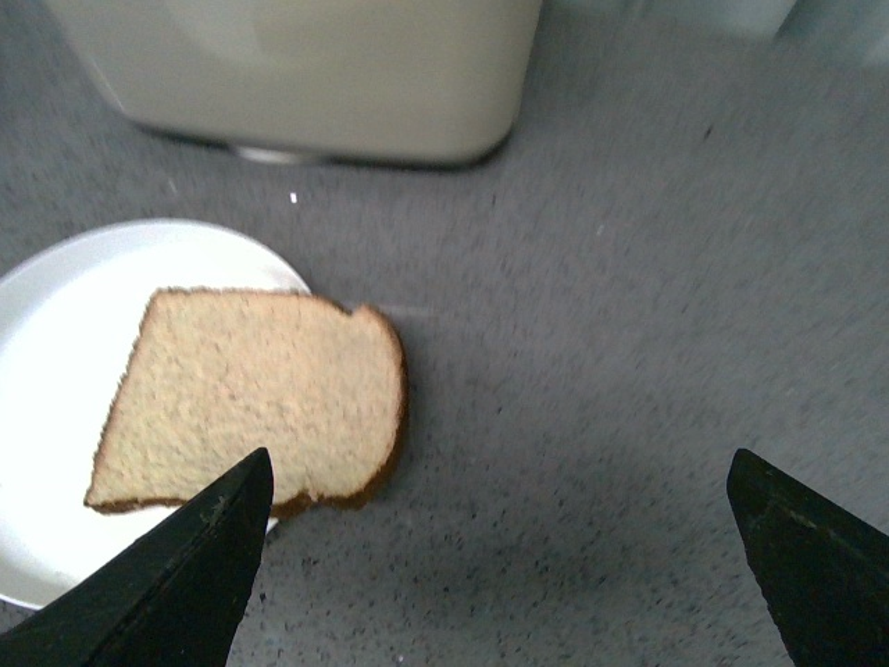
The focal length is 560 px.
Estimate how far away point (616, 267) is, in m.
0.31
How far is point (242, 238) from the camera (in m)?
0.28
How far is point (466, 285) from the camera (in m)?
0.30
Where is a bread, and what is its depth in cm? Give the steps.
Pixel: (236, 371)
Edges: (114, 399), (405, 406)
Apparent size = √((405 - 114)² + (406 - 399)²) = 291 px
Real size ≈ 13.3 cm
Distance = focal length × real size / apparent size = 560 × 13.3 / 291 = 25.6 cm
